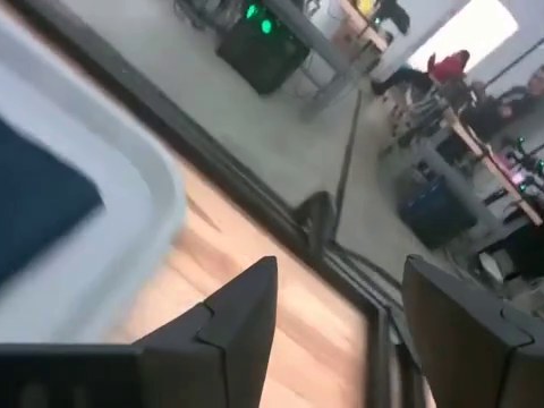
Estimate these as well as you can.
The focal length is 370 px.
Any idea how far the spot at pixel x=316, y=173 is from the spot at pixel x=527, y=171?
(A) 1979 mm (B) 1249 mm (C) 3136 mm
A
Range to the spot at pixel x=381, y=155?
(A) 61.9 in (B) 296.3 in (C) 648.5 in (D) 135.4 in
D
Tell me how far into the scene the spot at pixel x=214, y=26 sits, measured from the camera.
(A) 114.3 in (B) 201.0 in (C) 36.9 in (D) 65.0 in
A
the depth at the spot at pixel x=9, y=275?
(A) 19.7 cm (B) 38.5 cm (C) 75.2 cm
A
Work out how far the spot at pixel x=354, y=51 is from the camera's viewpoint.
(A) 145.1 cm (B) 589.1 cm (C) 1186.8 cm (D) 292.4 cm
D
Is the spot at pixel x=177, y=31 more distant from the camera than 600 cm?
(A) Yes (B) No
B
